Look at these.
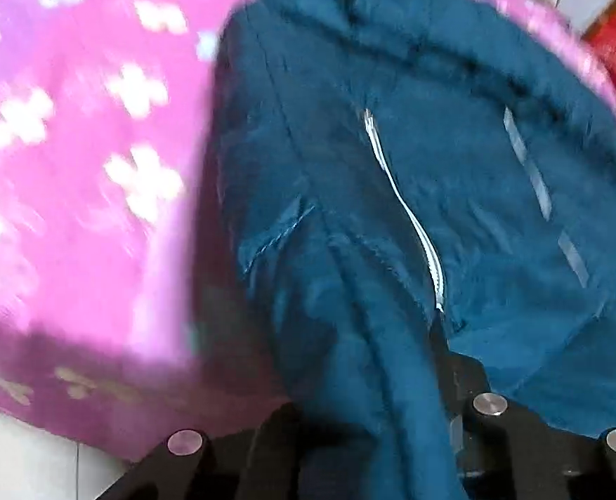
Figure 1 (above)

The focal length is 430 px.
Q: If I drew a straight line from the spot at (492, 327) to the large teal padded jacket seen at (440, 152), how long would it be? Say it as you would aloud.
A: thirteen centimetres
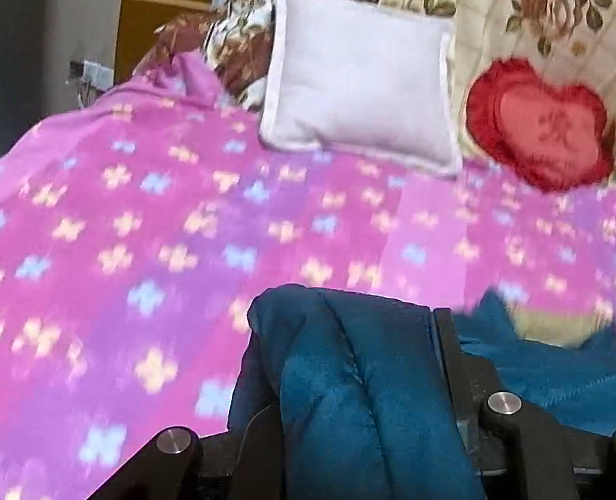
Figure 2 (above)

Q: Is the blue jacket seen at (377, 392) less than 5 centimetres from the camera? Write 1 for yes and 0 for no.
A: 0
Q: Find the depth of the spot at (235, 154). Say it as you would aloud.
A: seventy centimetres
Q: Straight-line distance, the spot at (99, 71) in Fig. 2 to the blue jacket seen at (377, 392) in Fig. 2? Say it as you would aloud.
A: one hundred fifty-nine centimetres
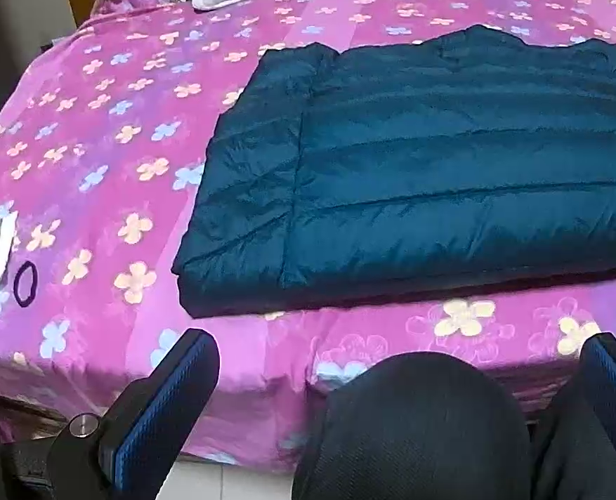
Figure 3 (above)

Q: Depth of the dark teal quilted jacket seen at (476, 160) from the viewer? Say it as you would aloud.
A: twenty-eight centimetres
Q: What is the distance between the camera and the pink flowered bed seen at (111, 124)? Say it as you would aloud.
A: fifty-five centimetres
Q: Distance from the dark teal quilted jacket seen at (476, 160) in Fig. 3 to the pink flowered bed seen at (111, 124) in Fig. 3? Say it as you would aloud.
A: forty-nine centimetres
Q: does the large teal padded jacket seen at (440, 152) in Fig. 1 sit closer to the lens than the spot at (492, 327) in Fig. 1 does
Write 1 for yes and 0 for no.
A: 0
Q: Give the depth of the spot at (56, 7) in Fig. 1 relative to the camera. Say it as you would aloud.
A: twenty-four centimetres
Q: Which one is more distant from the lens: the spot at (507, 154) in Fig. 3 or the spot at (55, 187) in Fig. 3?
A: the spot at (55, 187) in Fig. 3
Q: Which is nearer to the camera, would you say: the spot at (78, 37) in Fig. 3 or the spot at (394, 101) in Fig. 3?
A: the spot at (394, 101) in Fig. 3
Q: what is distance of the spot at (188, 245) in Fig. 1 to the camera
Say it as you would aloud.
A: nineteen centimetres
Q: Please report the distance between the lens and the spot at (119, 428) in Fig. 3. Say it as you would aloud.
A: eight centimetres
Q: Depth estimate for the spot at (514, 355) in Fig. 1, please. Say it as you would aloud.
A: twenty centimetres
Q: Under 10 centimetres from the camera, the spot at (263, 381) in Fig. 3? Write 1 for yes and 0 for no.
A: 0
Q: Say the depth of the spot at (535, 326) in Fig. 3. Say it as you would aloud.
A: twenty-eight centimetres
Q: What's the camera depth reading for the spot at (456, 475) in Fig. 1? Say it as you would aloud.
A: seven centimetres
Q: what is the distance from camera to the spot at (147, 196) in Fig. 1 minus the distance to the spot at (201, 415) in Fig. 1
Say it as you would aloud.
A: four centimetres
